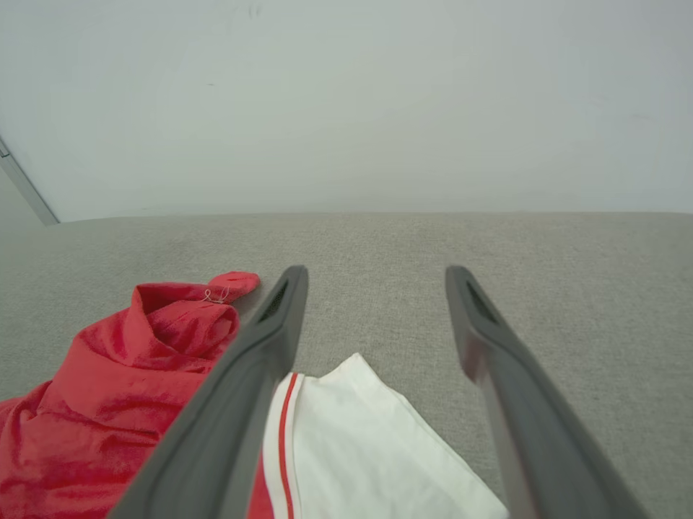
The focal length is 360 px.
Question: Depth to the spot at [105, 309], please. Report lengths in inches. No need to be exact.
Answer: 15 inches

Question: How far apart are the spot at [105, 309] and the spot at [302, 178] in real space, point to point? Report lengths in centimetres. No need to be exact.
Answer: 38 centimetres

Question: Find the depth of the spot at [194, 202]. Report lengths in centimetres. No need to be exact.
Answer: 75 centimetres

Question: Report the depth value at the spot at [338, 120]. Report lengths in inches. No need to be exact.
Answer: 23 inches

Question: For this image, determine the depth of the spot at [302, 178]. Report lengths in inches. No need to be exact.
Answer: 26 inches

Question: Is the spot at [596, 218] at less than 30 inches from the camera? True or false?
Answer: true

